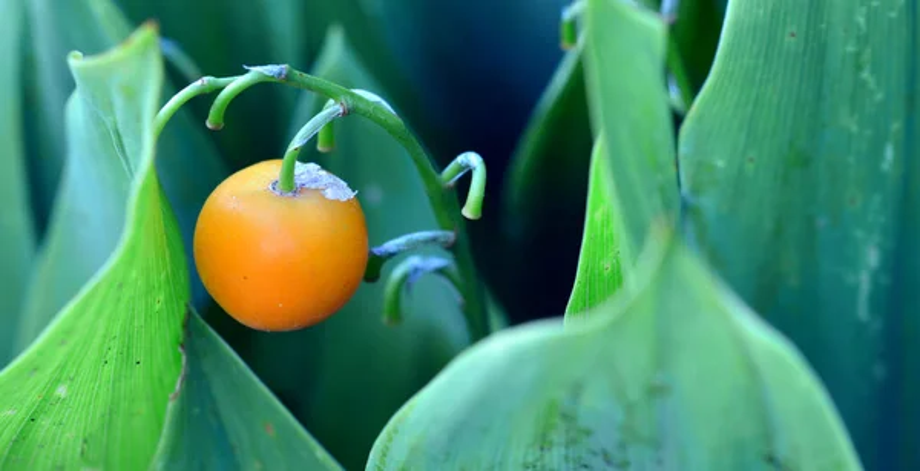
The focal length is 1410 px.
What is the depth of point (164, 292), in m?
0.068
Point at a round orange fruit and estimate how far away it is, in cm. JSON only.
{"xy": [281, 246], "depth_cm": 7.0}
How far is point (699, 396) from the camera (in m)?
0.056
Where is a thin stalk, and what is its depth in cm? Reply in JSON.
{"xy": [299, 144], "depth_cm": 6.9}
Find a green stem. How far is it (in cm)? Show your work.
Pixel: (414, 151)
Edge pixels: (282, 65), (488, 332)
Size in pixels = √((488 − 282)² + (332 − 65)²) = 337 px
True size ≈ 1.7 cm
Distance from the camera = focal length × true size ÷ size in pixels = 1410 × 1.7 ÷ 337 = 7.1 cm
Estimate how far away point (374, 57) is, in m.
0.107
